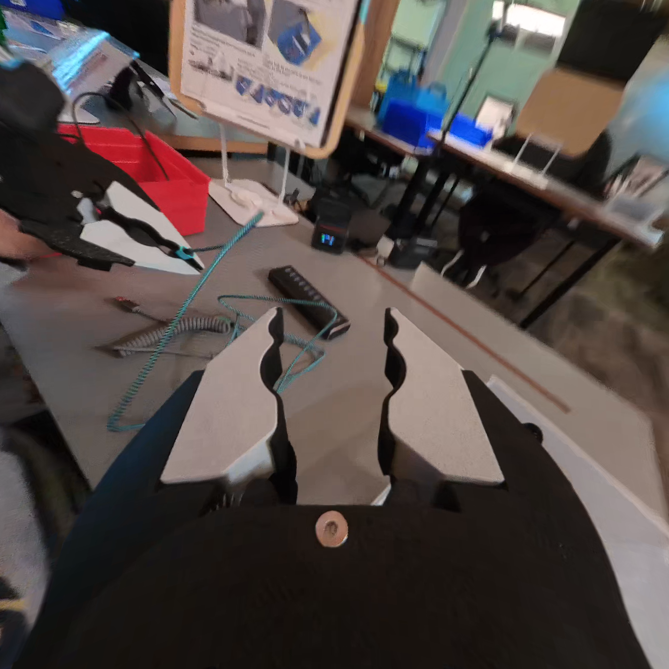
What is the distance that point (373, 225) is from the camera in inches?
29.18

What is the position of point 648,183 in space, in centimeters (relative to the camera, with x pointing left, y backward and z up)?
(-202.0, -180.3, 96.8)

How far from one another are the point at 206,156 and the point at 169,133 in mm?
108

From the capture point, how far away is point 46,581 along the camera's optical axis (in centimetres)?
22.8

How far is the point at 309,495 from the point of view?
0.951ft

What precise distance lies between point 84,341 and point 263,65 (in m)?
0.573

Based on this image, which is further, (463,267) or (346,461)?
(463,267)

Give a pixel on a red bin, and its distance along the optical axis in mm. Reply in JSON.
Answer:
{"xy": [155, 174], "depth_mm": 570}

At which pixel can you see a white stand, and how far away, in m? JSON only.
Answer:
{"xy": [268, 65], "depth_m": 0.527}

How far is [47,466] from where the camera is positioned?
0.935ft

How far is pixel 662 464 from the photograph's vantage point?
1597mm

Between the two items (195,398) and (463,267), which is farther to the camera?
(463,267)

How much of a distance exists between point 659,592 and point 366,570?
0.412m

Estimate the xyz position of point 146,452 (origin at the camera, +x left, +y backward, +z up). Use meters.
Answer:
(0.045, -0.068, -0.028)

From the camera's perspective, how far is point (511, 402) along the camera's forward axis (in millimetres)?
337

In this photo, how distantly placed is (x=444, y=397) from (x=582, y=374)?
747 millimetres

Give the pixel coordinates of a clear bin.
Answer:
[579,489]

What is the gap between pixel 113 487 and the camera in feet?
0.199

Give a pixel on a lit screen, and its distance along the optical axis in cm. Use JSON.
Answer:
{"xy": [327, 237], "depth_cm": 61.7}

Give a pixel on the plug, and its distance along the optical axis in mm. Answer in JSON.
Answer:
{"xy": [185, 253], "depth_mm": 290}

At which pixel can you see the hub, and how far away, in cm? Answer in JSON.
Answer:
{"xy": [307, 300], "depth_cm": 46.8}

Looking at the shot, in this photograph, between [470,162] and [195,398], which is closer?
[195,398]

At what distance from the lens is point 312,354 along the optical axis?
0.422 m
